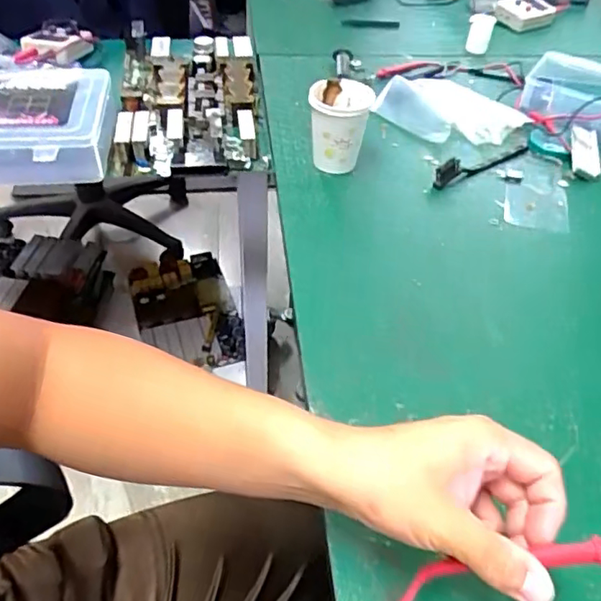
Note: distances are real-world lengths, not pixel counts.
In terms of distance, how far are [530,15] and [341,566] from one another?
1072 millimetres

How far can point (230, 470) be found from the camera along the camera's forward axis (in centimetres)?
34.1

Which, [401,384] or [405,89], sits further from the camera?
[405,89]

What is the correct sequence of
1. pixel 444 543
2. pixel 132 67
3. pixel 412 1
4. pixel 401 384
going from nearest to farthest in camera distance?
pixel 444 543 → pixel 401 384 → pixel 132 67 → pixel 412 1

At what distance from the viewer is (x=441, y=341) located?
0.526 meters

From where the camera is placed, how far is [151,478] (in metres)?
0.373

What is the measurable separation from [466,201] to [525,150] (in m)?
0.146

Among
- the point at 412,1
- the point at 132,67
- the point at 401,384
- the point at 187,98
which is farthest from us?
the point at 412,1

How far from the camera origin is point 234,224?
176.2 cm

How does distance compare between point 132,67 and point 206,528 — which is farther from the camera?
point 132,67

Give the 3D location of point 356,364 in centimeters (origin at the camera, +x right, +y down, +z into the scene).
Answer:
(4.9, 5.7, 50.2)

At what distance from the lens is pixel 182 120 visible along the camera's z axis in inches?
27.95

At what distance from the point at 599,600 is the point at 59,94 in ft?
2.378

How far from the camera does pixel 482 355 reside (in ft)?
1.679

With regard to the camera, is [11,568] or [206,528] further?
[206,528]

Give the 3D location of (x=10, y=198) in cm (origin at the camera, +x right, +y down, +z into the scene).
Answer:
(-89.6, -31.4, 176.1)

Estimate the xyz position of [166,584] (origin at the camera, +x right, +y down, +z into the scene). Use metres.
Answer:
(-0.125, 0.265, 0.531)

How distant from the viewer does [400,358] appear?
50.7 centimetres

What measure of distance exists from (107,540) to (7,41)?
2.357 feet

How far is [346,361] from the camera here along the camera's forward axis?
0.503 meters

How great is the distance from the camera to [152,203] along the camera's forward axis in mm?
1855

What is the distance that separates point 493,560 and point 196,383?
0.651 feet

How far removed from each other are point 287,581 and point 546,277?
1.319 feet
